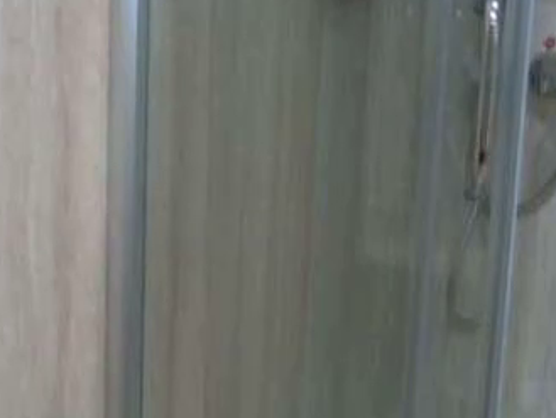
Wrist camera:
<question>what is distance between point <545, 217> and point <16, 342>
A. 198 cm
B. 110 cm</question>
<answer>B</answer>
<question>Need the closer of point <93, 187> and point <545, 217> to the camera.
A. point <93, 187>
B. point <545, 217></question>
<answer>A</answer>
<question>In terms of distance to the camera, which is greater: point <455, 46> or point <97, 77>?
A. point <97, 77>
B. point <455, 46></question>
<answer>A</answer>
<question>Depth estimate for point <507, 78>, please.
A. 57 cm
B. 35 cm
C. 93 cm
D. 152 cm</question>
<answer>A</answer>
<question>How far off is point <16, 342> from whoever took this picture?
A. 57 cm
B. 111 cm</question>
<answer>A</answer>
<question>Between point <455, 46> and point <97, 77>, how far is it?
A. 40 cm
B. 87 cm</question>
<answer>A</answer>
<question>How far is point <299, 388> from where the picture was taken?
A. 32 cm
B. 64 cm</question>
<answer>B</answer>
